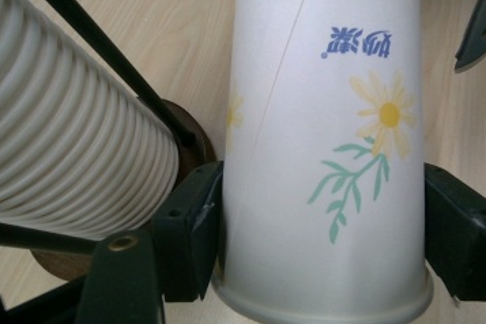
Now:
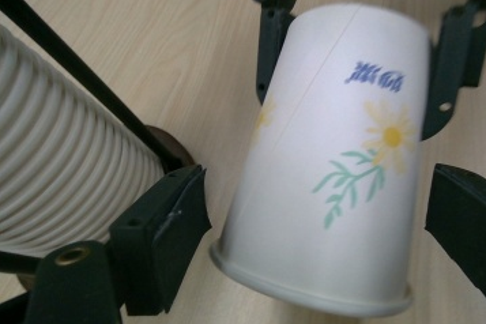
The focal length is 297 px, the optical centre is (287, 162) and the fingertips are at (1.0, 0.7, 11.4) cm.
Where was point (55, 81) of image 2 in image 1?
[64, 44]
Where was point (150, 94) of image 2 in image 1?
[158, 66]
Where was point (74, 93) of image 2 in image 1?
[85, 59]
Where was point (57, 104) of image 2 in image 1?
[68, 71]
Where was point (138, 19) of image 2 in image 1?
out of view
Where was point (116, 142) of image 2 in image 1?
[129, 115]
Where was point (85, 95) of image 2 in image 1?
[96, 63]
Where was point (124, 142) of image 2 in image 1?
[137, 115]
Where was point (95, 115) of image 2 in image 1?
[108, 85]
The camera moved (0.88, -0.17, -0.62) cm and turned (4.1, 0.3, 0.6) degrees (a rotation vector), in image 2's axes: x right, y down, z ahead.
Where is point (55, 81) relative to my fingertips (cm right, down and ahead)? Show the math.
In image 1: (64, 44)
Lens distortion: small, but there's too little parallax to triangulate reliably
Estimated depth ≈ 10.5 cm
Right of the camera = (x − centre x) × depth ÷ focal length = (55 − 287) × 10.5 ÷ 297 = -8.2 cm
Down from the camera = (y − centre y) × depth ÷ focal length = (81 − 162) × 10.5 ÷ 297 = -2.9 cm
Offset = (right, down, depth) − fingertips = (-8.2, -2.9, 10.5) − (1.0, 0.7, 11.4) = (-9.2, -3.6, -0.9) cm
If I closed now, would that point be between the fingertips? no
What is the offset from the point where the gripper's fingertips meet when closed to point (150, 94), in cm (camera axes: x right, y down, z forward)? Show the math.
In image 1: (158, 66)
Lens distortion: small
Corrected for the turn = (158, 66) rotated by (-4.1, -0.3, -0.6) degrees = (158, 90)
Disparity in x = 158 − 150 = 8 px, too small to triangulate
Estimated depth ≈ 21.8 cm
Right of the camera = (x − centre x) × depth ÷ focal length = (150 − 287) × 21.8 ÷ 297 = -10.1 cm
Down from the camera = (y − centre y) × depth ÷ focal length = (94 − 162) × 21.8 ÷ 297 = -5.0 cm
Offset = (right, down, depth) − fingertips = (-10.1, -5.0, 21.8) − (1.0, 0.7, 11.4) = (-11.1, -5.7, 10.4) cm
If I closed now, would that point be between the fingertips? no
